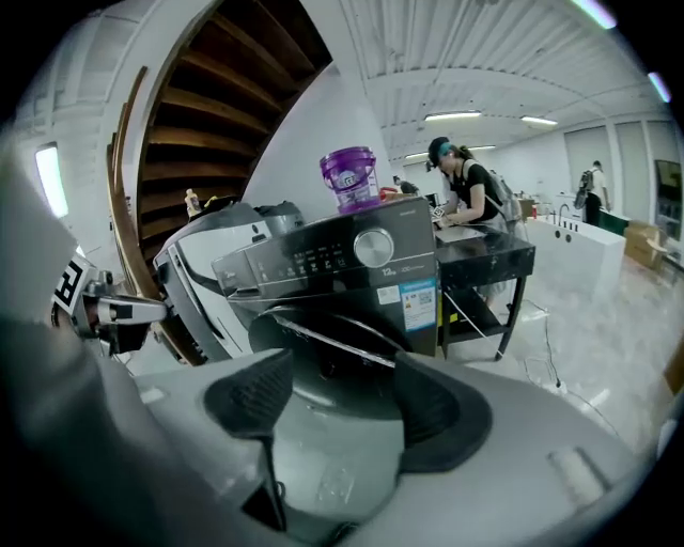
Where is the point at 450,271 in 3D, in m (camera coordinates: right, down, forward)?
(0.479, -0.004, 0.644)

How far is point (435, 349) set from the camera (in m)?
0.33

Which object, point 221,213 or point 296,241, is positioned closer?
point 296,241

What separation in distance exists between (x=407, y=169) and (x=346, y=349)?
5404 millimetres

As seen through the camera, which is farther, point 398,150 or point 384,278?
point 398,150

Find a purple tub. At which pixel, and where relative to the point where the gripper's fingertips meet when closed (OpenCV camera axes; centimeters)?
(350, 176), offset (2.6, -30.7, 28.4)

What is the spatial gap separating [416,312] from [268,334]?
34.0 cm

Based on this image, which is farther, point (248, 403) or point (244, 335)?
point (244, 335)

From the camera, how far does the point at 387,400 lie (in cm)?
35.6

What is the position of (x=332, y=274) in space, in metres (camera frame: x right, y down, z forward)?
(-0.018, 0.002, 0.297)

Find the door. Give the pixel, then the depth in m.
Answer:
(331, 343), 0.302 m

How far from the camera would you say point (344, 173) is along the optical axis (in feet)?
1.28

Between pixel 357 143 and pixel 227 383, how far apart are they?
1.91 m

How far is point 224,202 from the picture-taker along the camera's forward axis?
68.9 cm

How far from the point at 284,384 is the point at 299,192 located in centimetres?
182.7

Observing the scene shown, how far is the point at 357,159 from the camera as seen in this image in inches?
14.77

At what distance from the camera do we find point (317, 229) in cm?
27.3

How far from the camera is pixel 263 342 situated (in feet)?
1.28

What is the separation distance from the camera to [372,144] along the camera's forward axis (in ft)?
5.00
